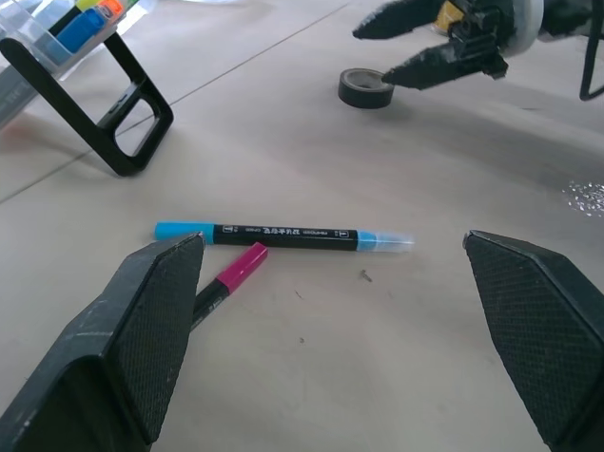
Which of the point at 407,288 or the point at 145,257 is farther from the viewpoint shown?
the point at 407,288

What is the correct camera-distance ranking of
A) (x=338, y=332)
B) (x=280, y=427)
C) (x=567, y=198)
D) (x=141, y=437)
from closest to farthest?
(x=141, y=437) < (x=280, y=427) < (x=338, y=332) < (x=567, y=198)

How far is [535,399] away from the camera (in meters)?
0.071

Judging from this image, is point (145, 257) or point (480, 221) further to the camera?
point (480, 221)

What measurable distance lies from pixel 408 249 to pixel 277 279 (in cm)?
7.8

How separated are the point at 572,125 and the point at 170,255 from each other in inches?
15.17

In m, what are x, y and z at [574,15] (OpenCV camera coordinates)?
(0.186, -0.145, 0.253)

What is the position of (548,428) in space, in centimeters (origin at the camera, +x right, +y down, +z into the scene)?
(4.5, 3.7, 6.7)

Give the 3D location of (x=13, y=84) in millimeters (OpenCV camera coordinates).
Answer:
(-162, -80, 208)

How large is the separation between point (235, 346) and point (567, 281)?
0.442 ft

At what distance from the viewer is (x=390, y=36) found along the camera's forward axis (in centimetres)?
33.0

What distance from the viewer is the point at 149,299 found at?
6.8 centimetres

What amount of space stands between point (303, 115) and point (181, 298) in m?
0.262

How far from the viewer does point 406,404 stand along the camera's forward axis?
15.3 cm

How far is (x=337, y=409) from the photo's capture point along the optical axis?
0.150 m

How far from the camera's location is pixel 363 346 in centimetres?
17.1

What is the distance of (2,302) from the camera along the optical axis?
17.2 centimetres

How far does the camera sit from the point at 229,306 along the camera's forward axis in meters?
0.182

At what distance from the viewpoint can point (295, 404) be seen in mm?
150

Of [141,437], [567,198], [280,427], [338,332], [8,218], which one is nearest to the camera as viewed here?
[141,437]

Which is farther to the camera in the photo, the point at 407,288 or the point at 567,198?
the point at 567,198

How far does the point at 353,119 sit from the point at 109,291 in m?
0.284

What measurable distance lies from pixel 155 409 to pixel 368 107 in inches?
12.29
